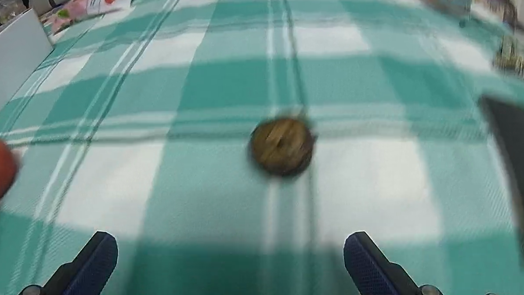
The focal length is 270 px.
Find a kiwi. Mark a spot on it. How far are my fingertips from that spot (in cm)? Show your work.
Where the fingertips would meet: pixel (230, 230), depth ≈ 12.9 cm
Kiwi: pixel (282, 151), depth ≈ 14.5 cm
Forward = object depth - fingertip depth = 14.5 - 12.9 = 1.6 cm
Right of the fingertips ≈ 2.8 cm
Down from the fingertips ≈ -3.9 cm
Straight-line distance = √(forward² + right² + down²) = √(1.6² + 2.8² + (-3.9)²) = 5.1 cm
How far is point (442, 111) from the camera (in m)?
0.16
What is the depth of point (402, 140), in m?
0.15
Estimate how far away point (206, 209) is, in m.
0.15
